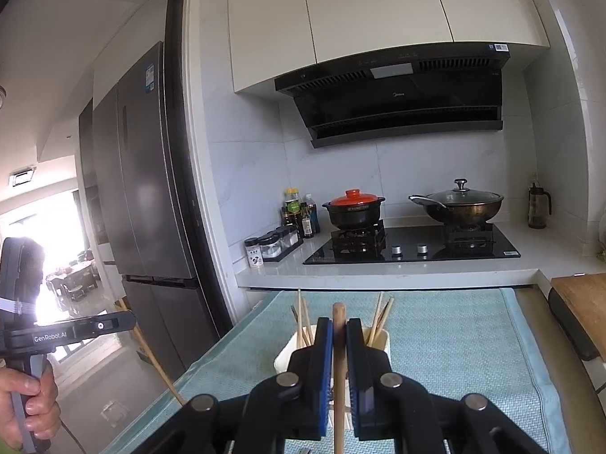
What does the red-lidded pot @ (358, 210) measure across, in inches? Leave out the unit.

8.6

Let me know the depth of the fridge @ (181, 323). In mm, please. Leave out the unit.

1144

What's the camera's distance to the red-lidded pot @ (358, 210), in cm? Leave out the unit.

101.2

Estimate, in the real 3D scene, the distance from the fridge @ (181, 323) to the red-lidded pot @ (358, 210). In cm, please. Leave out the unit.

97.6

